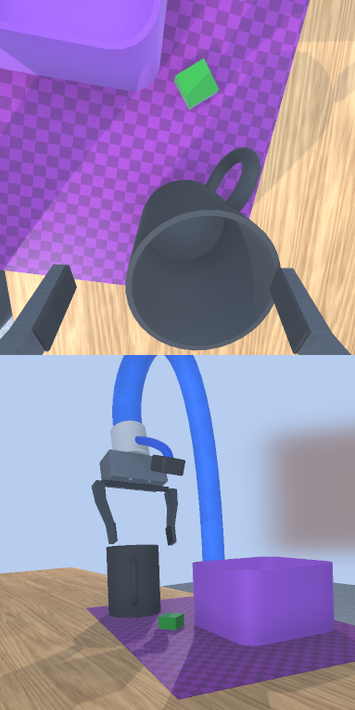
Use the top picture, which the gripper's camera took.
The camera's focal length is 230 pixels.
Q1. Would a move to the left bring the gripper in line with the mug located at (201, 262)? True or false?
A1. False.

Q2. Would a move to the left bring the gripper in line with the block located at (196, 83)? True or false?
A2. False.

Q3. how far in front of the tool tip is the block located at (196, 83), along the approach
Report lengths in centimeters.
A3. 12.4 centimeters or so.

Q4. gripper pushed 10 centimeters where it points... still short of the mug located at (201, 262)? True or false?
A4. False.

